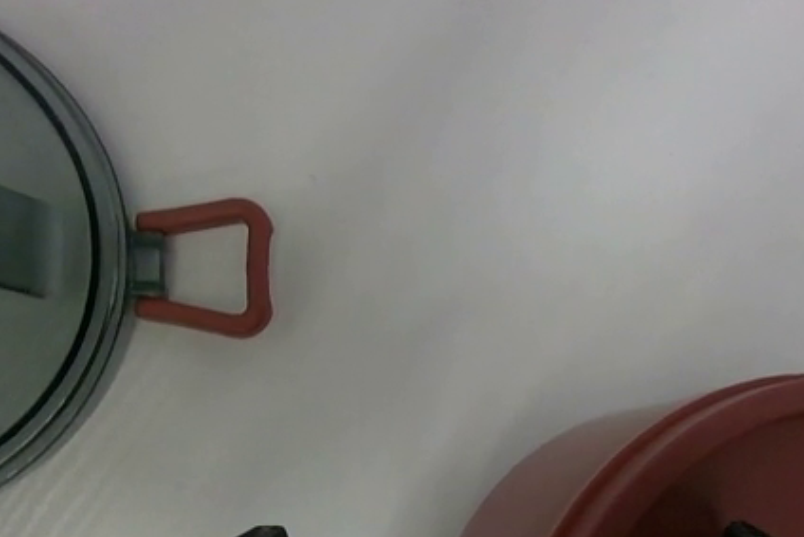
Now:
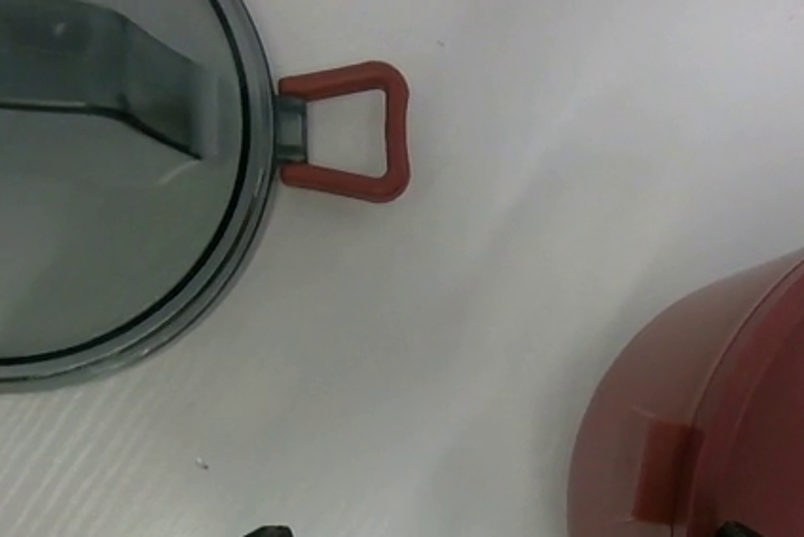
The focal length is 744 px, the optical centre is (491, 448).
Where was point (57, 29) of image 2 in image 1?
out of view
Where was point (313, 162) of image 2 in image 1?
[171, 297]
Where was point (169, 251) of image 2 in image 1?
[8, 390]
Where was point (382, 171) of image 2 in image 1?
[242, 308]
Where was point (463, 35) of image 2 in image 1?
[336, 168]
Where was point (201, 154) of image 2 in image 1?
[44, 293]
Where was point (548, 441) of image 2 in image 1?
out of view
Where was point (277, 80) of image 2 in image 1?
[134, 215]
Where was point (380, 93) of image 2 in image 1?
[243, 228]
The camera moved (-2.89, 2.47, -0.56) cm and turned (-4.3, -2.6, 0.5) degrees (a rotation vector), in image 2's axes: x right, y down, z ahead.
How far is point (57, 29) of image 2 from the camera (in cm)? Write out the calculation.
Match in image 1: out of view, so can't triangulate
Estimated depth ≈ 16.2 cm
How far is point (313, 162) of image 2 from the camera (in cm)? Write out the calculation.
Match in image 1: (171, 297)
Lens distortion: small
With the camera's turn undone = (171, 297) rotated by (4.3, 2.6, -0.5) degrees = (203, 244)
Disparity in x = 203 - 313 = -110 px
Pixels from centre = 203 - 491 = -288 px
Depth = (focal length * move right - pixels from centre * move ahead) / disparity = (744 * (-2.89) - (-288) * (-0.56)) / (-110) = (-2150.16 - 161.28) / (-110) = -2311.44 / (-110) = 21.0 cm
